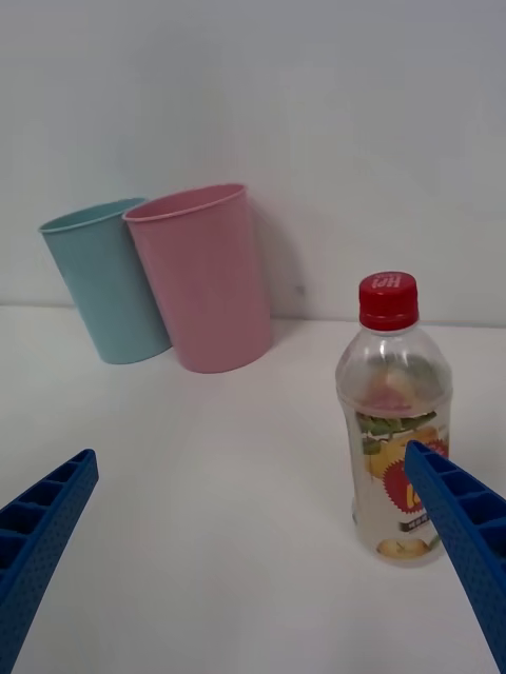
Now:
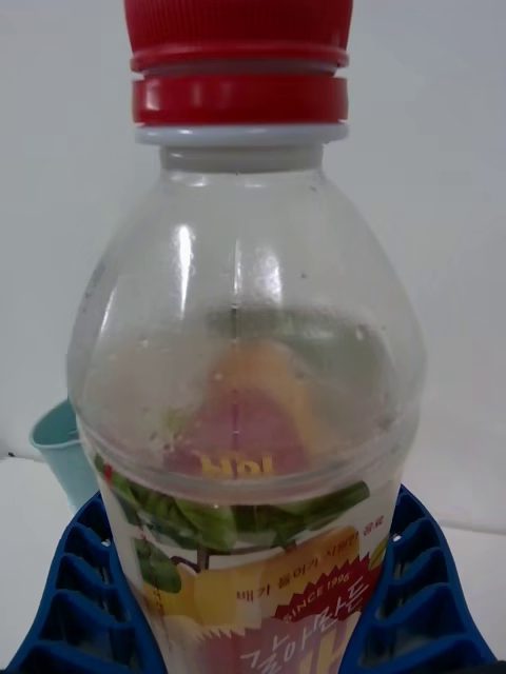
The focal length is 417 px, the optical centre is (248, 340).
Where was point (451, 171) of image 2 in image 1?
[376, 16]
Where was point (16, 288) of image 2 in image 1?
[19, 126]
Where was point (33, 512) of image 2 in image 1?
[28, 333]
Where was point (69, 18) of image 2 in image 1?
out of view
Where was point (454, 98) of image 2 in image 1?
out of view
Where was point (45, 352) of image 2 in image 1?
[43, 191]
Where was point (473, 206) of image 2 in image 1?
[388, 47]
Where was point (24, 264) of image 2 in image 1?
[28, 102]
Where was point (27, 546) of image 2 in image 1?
[27, 350]
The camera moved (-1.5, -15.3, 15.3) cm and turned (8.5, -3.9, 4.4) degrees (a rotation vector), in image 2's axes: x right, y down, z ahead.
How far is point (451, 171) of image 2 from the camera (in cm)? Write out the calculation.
In image 1: (376, 16)
Lens distortion: too large to triangulate
Estimated depth ~ 30.8 cm
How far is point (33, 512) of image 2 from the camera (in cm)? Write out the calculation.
In image 1: (28, 333)
Lens distortion: small
Without the rotation = (28, 333) rotated by (-8.5, 3.9, -4.4) degrees = (63, 410)
Shift in y = 410 - 512 = -102 px
Pixels from centre = 410 - 340 = 70 px
Depth = (focal length * move down - pixels from centre * move ahead) / shift = (417 * (-15.3) - 70 * 15.3) / (-102) = (-6380.1 - 1071) / (-102) = -7451.1 / (-102) = 73.0 cm
